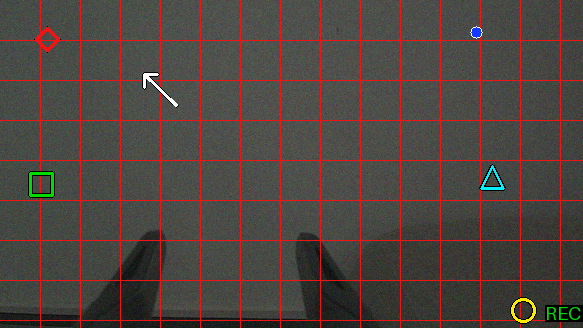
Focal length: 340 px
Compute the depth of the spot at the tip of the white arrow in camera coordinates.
The depth is 0.54m.
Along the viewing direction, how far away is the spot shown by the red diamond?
I'd say 0.52m.
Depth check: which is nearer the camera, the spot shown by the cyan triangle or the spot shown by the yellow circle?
The spot shown by the yellow circle, I think.
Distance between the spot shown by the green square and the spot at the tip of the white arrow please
0.31m or so.
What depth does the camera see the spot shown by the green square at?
It's about 0.59m away.
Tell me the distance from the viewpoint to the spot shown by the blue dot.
Close to 0.55m.
